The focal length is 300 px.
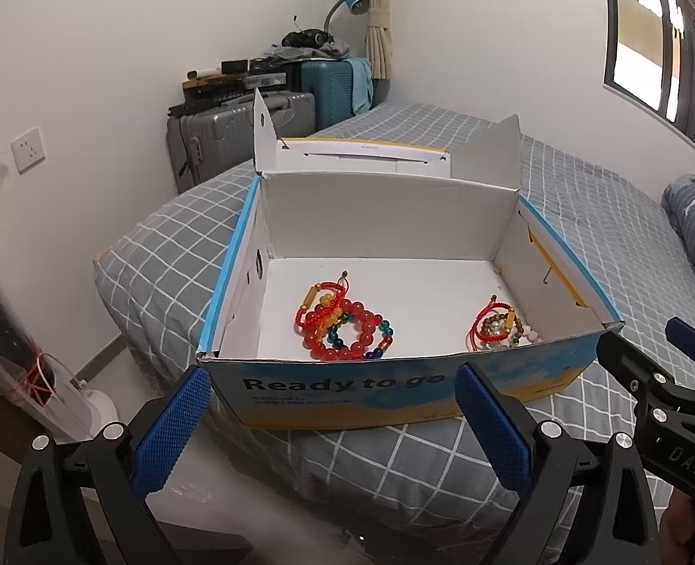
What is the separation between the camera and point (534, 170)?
2.760 ft

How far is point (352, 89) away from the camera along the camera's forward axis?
1019mm

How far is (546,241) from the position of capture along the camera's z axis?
29.6cm

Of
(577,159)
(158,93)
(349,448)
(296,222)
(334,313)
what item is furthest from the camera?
(577,159)

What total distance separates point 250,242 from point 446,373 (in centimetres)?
18.8

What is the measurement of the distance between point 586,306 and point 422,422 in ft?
0.656

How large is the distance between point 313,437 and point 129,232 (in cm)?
46.4

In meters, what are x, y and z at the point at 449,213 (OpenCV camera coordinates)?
(0.129, -0.086, 0.363)

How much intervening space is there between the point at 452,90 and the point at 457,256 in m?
1.082

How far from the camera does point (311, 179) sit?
0.318m

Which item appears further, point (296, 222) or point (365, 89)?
point (365, 89)

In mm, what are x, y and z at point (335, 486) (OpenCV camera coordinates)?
(-8, 189, 237)

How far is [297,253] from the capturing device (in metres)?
0.383

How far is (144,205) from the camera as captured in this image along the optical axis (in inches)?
29.97

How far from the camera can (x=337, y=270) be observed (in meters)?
0.377

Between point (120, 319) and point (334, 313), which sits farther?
point (120, 319)

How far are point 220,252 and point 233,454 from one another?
596mm

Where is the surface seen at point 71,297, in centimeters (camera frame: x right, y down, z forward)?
(-80.8, 4.1, 61.9)

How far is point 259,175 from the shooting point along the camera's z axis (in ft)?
1.008

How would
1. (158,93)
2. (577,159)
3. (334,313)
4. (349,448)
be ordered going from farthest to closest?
(577,159) > (158,93) > (334,313) > (349,448)

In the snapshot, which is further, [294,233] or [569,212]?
[569,212]

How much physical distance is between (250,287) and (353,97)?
1.074m

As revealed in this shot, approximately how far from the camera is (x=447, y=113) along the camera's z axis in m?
1.100
